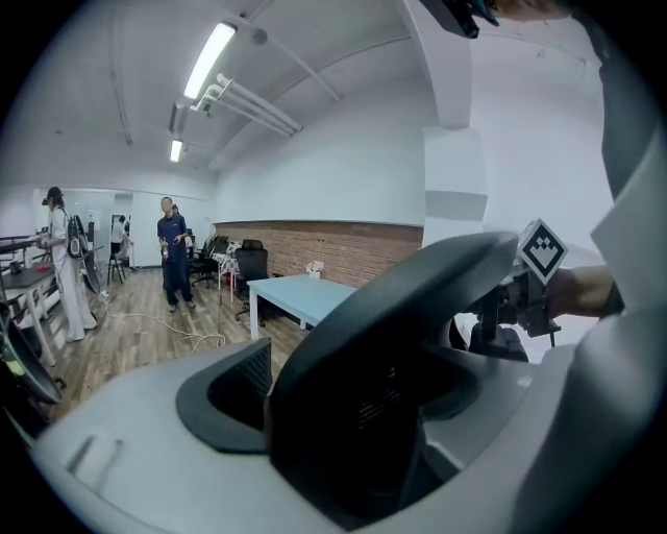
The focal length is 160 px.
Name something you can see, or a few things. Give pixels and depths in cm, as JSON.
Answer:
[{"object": "light blue table", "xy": [303, 293], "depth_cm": 128.9}]

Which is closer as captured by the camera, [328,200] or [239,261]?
[328,200]

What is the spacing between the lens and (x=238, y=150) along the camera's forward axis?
289.9 cm

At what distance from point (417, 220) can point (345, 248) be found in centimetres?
79.2

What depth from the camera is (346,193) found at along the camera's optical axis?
59.79 inches

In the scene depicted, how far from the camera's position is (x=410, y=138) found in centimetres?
110.9

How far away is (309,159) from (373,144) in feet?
2.877

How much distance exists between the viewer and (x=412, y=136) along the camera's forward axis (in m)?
1.095

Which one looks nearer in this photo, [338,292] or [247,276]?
[338,292]

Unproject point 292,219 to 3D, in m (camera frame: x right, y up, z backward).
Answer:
(-0.540, 0.603, -1.992)

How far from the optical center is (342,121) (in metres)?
1.481

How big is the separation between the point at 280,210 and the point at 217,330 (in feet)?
6.035

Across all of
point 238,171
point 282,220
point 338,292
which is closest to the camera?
point 338,292

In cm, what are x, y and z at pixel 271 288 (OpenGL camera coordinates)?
(-53.4, -20.1, -129.8)

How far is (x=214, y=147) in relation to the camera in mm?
2701

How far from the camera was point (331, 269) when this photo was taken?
5.956 feet

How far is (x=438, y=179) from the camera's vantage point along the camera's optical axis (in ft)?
2.837

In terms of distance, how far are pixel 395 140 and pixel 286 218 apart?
1603 millimetres
